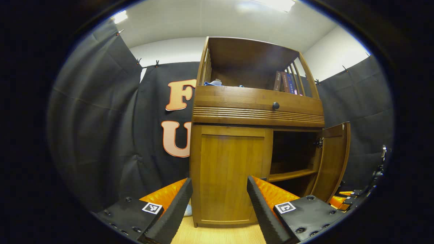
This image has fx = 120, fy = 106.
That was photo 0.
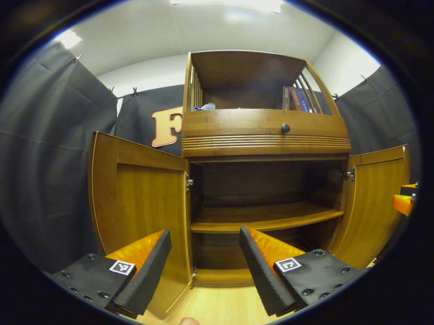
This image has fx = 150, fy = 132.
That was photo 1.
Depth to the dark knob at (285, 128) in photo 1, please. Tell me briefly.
Maybe 337 millimeters.

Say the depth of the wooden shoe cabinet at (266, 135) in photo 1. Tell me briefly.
I'd say 353 millimeters.

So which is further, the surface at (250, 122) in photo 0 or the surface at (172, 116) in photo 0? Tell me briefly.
The surface at (172, 116) in photo 0 is further.

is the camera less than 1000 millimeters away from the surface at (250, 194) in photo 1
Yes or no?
yes

